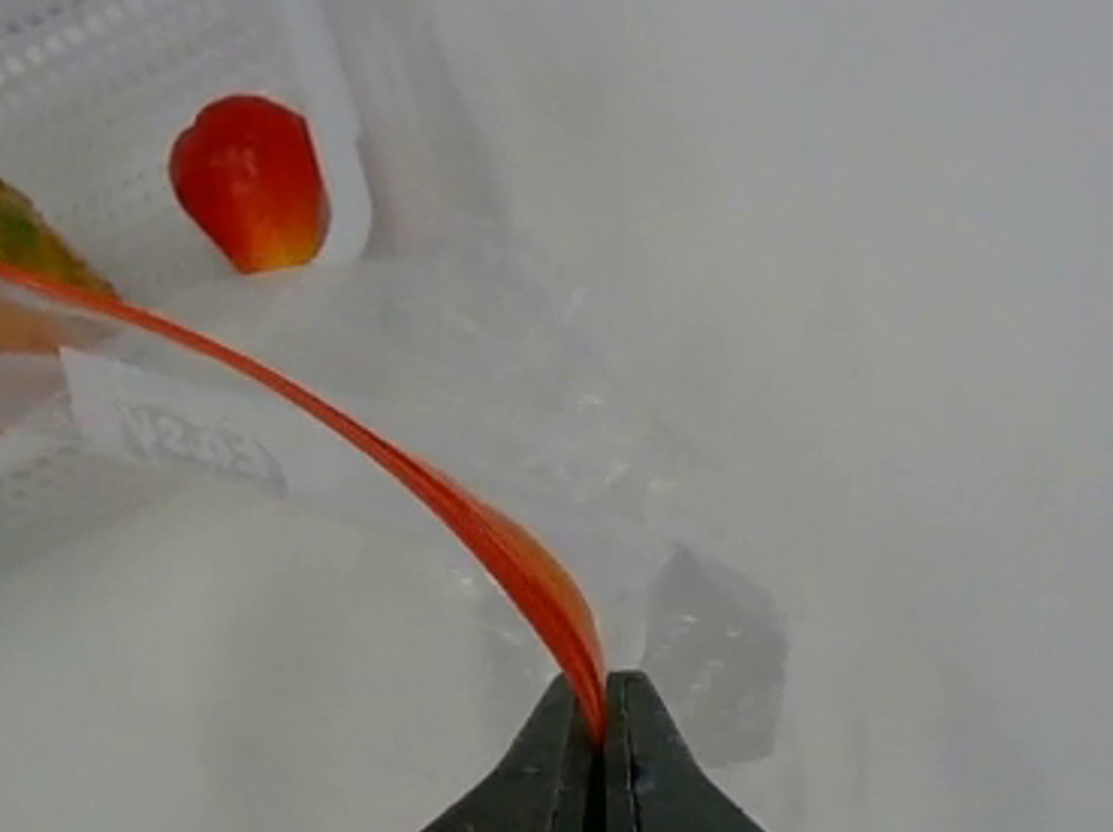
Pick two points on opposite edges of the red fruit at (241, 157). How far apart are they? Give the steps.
Actual size ≈ 7.1 cm
Endpoints: (226, 97), (269, 270)
Size in pixels = √((269 − 226)² + (270 − 97)²) = 178 px
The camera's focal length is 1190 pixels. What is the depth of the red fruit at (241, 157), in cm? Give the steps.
Distance from the camera = focal length × actual size ÷ size in pixels = 1190 × 7.1 ÷ 178 = 47.5 cm
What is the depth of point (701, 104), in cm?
49.4
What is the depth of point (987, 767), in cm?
36.5
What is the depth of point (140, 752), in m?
0.44
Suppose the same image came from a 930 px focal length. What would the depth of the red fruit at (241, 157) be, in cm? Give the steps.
Distance from the camera = focal length × actual size ÷ size in pixels = 930 × 7.1 ÷ 178 = 37.1 cm
